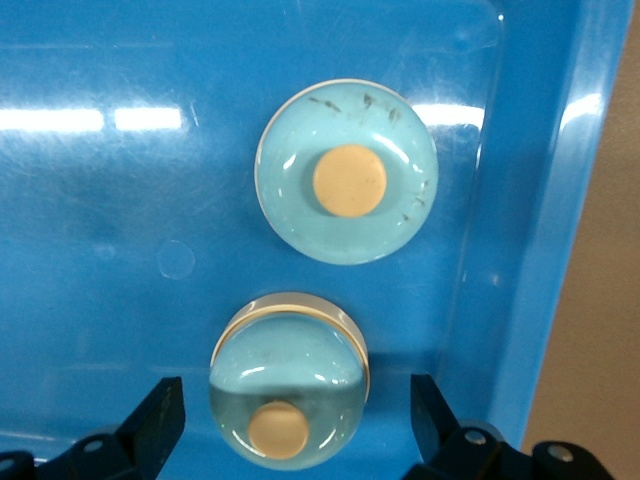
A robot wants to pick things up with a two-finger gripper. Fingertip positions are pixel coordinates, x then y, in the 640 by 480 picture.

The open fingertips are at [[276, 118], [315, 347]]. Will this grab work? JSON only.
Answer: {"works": false, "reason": "blocked"}

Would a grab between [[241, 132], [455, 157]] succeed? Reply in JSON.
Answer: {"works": true}

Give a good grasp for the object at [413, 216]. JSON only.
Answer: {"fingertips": [[242, 221], [454, 123]]}

